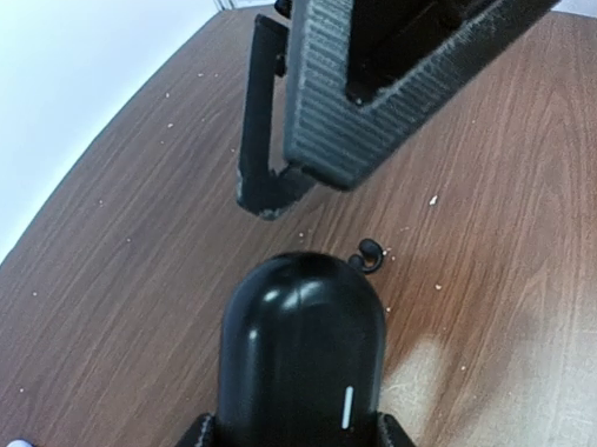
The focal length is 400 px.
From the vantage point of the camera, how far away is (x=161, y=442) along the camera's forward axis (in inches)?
10.16

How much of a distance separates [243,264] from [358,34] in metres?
0.274

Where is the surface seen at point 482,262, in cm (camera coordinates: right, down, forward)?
(13.3, 2.8, 26.4)

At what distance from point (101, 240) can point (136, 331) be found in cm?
14.1

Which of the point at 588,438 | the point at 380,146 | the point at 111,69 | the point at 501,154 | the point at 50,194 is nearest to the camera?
the point at 380,146

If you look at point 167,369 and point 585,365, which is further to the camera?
point 167,369

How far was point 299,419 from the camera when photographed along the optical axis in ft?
0.249

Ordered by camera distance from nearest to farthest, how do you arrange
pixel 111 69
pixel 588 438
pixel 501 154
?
pixel 588 438 < pixel 501 154 < pixel 111 69

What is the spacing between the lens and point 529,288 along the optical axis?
241 millimetres

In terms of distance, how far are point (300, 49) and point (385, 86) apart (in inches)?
0.68

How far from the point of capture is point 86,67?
54.5cm

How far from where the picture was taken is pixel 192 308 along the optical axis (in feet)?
1.055

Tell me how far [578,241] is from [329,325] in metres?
0.262

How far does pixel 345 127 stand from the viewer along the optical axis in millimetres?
69

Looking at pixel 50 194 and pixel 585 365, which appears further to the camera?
pixel 50 194

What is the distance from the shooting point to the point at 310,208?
1.126 ft

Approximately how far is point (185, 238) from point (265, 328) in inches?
12.22

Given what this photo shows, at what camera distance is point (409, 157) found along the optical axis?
342 mm

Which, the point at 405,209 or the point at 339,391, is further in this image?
the point at 405,209

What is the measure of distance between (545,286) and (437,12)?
237 mm

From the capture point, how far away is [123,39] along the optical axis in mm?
586

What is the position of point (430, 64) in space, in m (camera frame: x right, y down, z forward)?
(0.025, -0.031, 0.069)

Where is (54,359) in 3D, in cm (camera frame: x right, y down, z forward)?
(-24.9, 13.9, 33.6)
